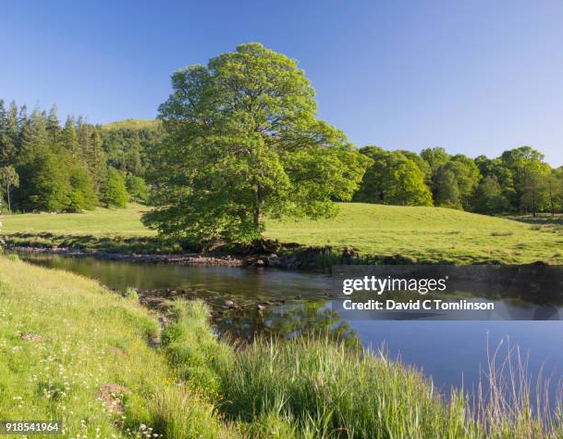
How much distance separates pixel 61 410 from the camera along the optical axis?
19.9ft

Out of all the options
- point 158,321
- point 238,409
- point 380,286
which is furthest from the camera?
point 380,286

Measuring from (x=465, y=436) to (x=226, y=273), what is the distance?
21.5 metres

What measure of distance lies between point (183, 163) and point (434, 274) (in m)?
19.9

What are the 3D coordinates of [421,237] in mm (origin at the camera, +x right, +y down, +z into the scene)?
(12626, 1625, 36265)

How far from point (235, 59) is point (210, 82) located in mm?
2493

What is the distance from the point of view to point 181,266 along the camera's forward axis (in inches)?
1164

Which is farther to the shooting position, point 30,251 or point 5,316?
point 30,251

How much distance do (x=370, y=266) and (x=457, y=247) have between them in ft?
24.6

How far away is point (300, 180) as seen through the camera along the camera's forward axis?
101ft

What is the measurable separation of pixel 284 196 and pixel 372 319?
16540 millimetres

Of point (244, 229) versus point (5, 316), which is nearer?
point (5, 316)

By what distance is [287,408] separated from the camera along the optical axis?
7290 millimetres

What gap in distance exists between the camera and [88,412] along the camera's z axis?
241 inches

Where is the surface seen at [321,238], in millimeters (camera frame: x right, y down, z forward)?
(3714, 1764, 37442)

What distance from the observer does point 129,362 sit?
9301mm

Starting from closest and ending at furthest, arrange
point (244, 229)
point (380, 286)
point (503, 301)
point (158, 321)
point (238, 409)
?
point (238, 409), point (158, 321), point (503, 301), point (380, 286), point (244, 229)

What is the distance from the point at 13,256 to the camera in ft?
84.2

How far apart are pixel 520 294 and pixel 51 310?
60.9 ft

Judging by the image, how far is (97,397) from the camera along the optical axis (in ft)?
22.6

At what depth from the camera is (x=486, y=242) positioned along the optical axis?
3116 centimetres

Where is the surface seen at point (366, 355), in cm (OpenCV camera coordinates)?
(188, 298, 884)
